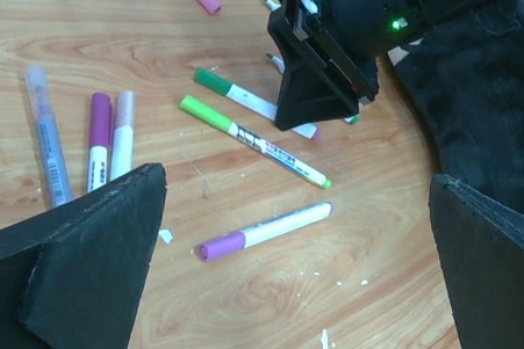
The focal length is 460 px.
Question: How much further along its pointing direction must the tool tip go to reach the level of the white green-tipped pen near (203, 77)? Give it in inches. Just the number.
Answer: 7.3

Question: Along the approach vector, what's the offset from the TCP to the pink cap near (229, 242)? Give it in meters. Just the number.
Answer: 0.052

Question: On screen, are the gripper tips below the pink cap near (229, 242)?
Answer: No.

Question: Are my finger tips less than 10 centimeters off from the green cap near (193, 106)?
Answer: No.

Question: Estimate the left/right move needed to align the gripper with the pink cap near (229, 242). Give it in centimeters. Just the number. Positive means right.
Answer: -4.6

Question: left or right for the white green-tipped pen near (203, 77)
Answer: left

